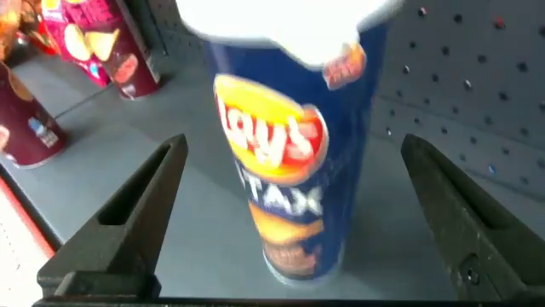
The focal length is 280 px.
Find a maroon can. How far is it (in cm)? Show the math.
Position in the image: (103, 20)
Edge pixels: (95, 55), (136, 28)
Size in pixels = sqrt((136 - 95)**2 + (55 - 28)**2) = 49 px
Actual size ~ 6.1 cm
Depth = focal length * actual size / size in pixels = 280 * 6.1 / 49 = 34.9 cm
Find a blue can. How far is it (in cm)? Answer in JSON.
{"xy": [294, 109], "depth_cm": 8.9}
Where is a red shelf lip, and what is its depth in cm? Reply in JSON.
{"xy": [32, 228], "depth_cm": 28.4}
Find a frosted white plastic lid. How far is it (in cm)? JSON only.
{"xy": [311, 26], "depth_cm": 7.4}
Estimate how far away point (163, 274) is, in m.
0.239
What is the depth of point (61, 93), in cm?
45.2
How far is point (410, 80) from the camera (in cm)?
26.5
